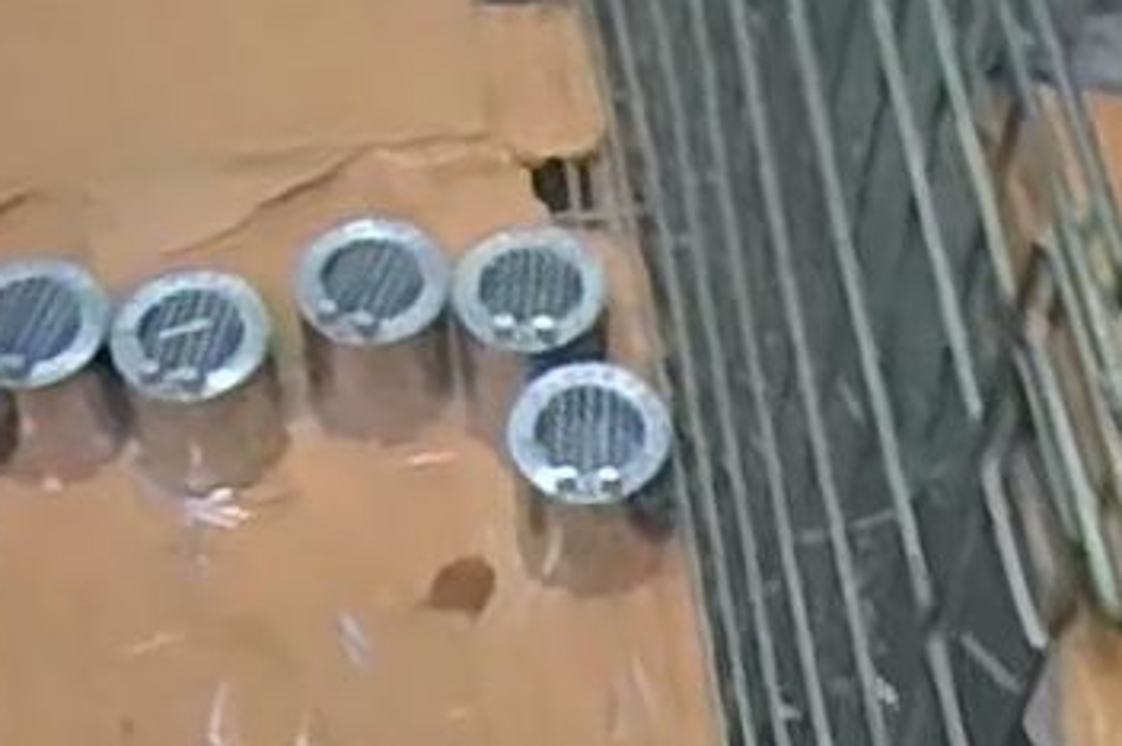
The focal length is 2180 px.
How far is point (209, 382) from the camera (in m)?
1.225
